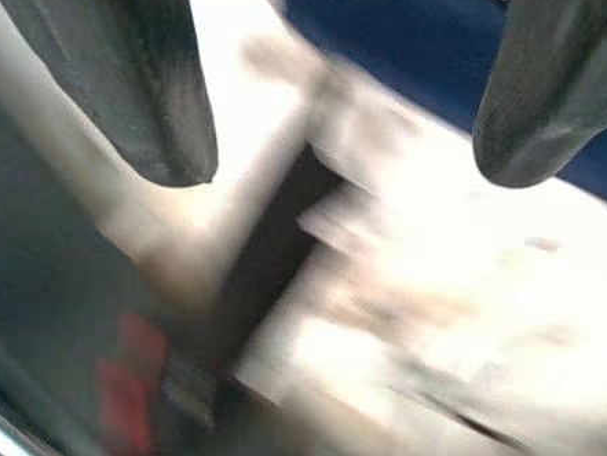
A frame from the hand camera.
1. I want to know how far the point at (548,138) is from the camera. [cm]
8.0 cm
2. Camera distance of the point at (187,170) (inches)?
3.6 in
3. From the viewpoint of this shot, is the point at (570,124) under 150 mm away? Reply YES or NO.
YES
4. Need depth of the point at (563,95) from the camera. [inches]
2.8 in
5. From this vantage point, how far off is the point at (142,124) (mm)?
74 mm
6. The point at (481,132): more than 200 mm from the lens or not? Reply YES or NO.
NO
